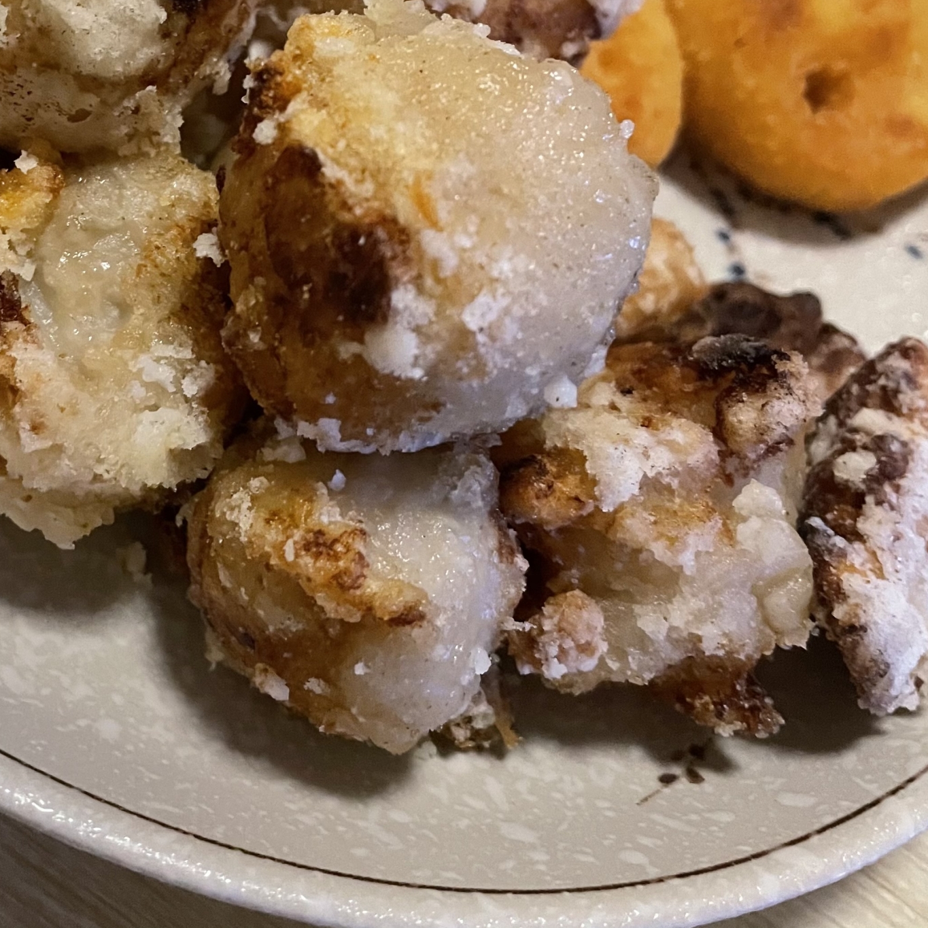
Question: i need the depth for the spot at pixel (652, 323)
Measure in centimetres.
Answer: 24cm

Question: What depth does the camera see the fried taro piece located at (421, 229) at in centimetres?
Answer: 18cm

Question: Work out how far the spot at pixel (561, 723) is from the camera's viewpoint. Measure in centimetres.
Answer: 22cm

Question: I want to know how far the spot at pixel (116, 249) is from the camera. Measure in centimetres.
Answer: 21cm

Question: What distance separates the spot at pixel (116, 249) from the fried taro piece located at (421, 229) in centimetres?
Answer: 4cm

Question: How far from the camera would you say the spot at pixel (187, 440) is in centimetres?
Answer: 21cm

